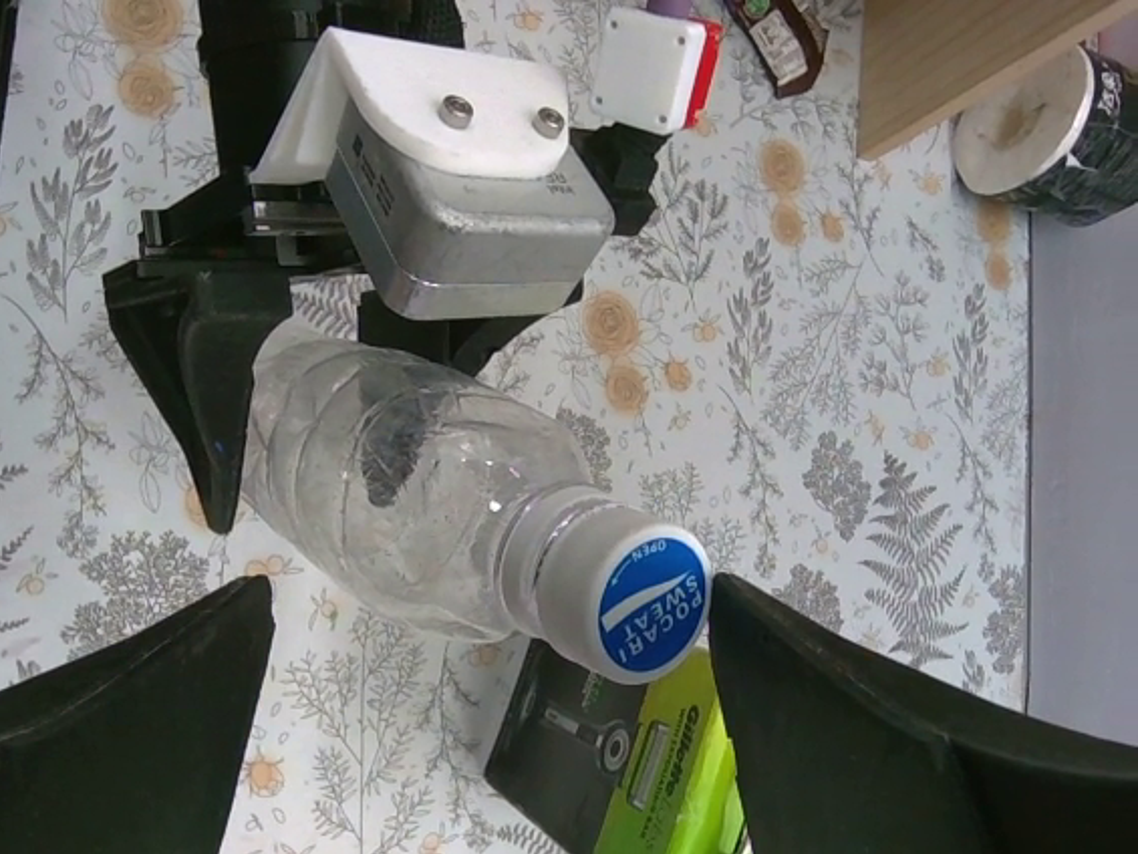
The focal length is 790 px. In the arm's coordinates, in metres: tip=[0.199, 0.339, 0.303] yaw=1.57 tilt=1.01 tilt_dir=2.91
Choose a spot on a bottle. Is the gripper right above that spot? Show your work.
Bottle: pixel (446, 502)
Spot straight below the gripper: (476, 593)
Gap right in the image ~ -0.004 m
Gap up in the image ~ 0.018 m
Image right, in the arm's axes = (cos(yaw), sin(yaw)) = (cos(1.57), sin(1.57)) = (0.001, 1.000)
Image up, in the arm's axes = (-sin(yaw), cos(yaw)) = (-1.000, 0.001)
Move = gap right * image right + gap up * image up = -0.004 * (0.001, 1.000) + 0.018 * (-1.000, 0.001) = (-0.018, -0.004) m
New position = tip + move = (0.199, 0.339) + (-0.018, -0.004) = (0.181, 0.335) m
Distance to move = sqrt((-0.018)**2 + (-0.004)**2) = 0.018 m
Lined up (within 0.02 m)? 0.018 < 0.02, so yes
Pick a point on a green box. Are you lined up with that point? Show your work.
Green box: pixel (621, 770)
Spot straight below the gripper: (476, 593)
Gap right in the image ~ 0.115 m
Gap up in the image ~ -0.078 m
Image right, in the arm's axes = (cos(yaw), sin(yaw)) = (cos(1.57), sin(1.57)) = (0.001, 1.000)
Image up, in the arm's axes = (-sin(yaw), cos(yaw)) = (-1.000, 0.001)
Move = gap right * image right + gap up * image up = 0.115 * (0.001, 1.000) + (-0.078) * (-1.000, 0.001) = (0.078, 0.115) m
New position = tip + move = (0.199, 0.339) + (0.078, 0.115) = (0.277, 0.454) m
Distance to move = sqrt(0.078**2 + 0.115**2) = 0.139 m
Lined up (within 0.02 m)? 0.139 >= 0.02, so no
